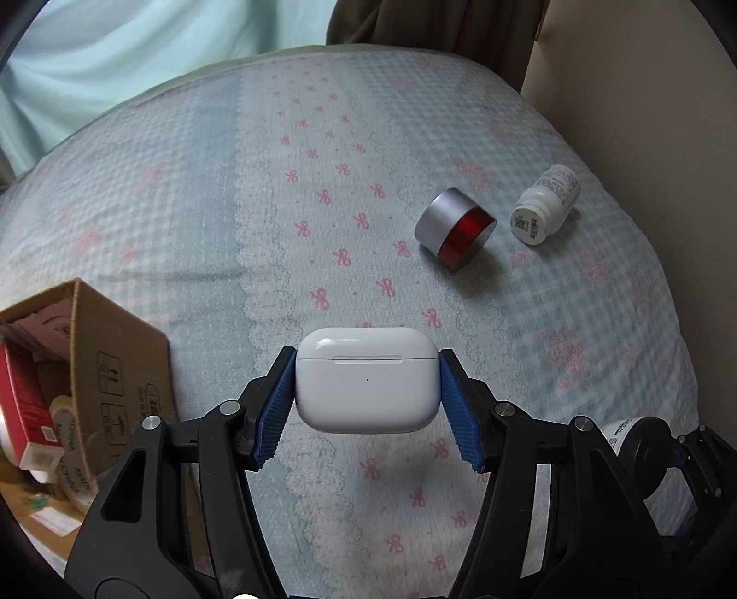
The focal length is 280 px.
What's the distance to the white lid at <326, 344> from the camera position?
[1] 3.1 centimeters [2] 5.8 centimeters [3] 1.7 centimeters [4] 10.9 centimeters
4
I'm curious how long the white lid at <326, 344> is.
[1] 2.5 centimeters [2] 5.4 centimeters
2
